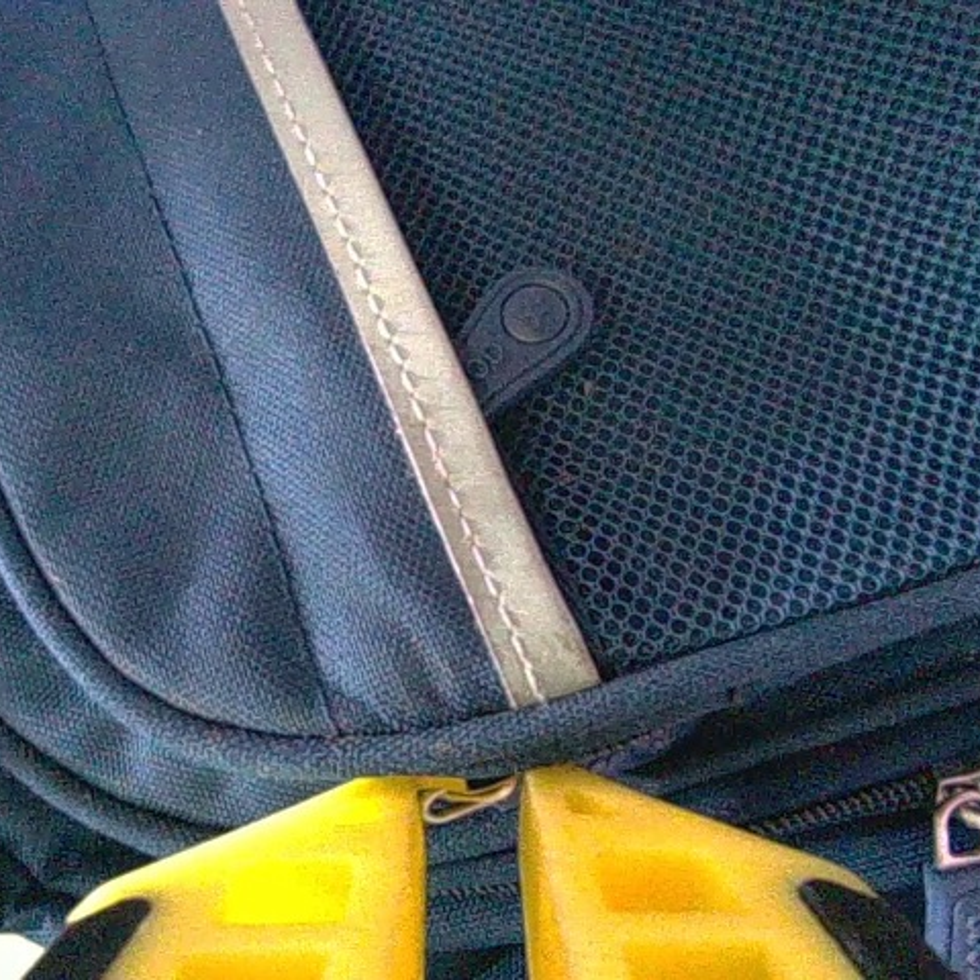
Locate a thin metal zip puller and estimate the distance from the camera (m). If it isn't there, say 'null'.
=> 468,799, 0.091 m
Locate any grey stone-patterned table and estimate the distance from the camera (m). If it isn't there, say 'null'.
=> null
